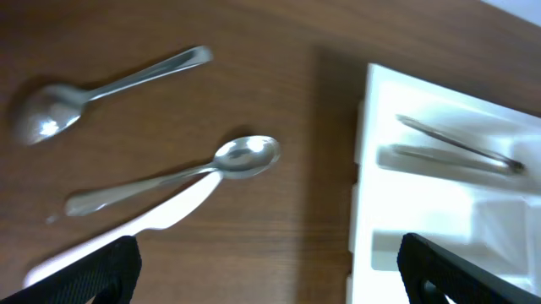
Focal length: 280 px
> Sideways bump of the metal handle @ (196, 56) with the gripper: leading edge is right or left, camera view?
left
> When the gripper slides sideways to push the metal handle, which side of the gripper leads, right or left, from the camera's view?
left
